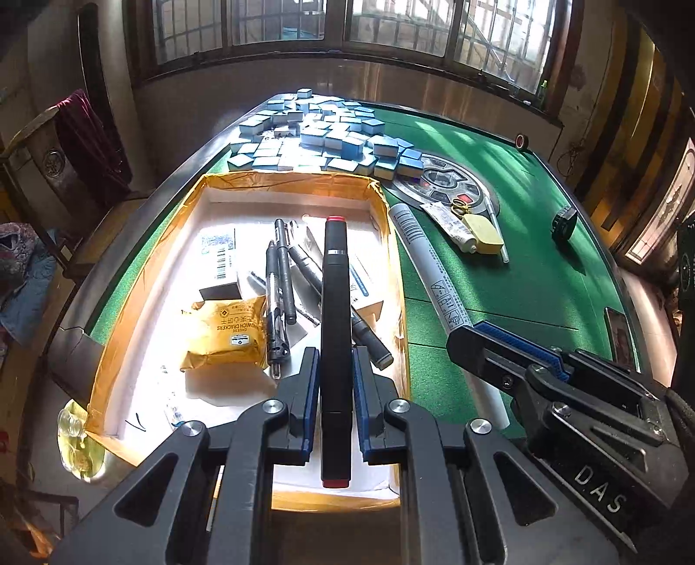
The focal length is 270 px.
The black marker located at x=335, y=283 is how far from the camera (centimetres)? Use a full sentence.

Along the camera's viewing axis, the black marker located at x=335, y=283 is 13.7 centimetres out.

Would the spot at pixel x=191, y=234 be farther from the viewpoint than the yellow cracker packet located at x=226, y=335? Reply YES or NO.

YES.

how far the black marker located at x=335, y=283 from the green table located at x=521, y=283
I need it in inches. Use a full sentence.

As the crow flies, the black marker located at x=335, y=283 to the green table located at x=521, y=283 is 11.1 inches.

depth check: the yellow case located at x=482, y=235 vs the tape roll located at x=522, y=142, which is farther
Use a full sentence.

Of the yellow case located at x=482, y=235 and the tape roll located at x=522, y=142, the more remote from the camera is the tape roll.

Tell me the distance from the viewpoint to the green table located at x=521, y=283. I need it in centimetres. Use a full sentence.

Relative to the camera, the green table located at x=521, y=283 sits at a depth of 28.6 centimetres.

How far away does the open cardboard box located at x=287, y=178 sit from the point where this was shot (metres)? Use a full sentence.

The camera is separated from the open cardboard box located at x=287, y=178 by 0.309 metres.

